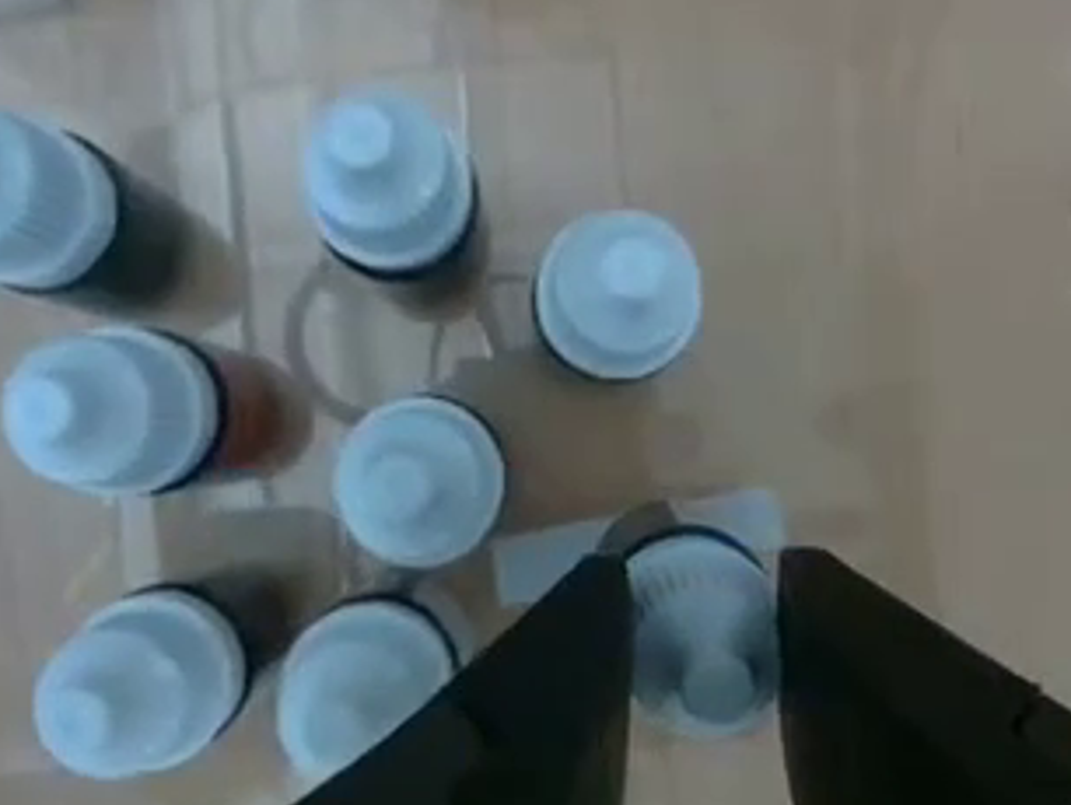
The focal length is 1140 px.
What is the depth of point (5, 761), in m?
0.143
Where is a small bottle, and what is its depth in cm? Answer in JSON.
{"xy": [145, 684], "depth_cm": 10.4}
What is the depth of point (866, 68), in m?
0.156
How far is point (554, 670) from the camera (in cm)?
7.7
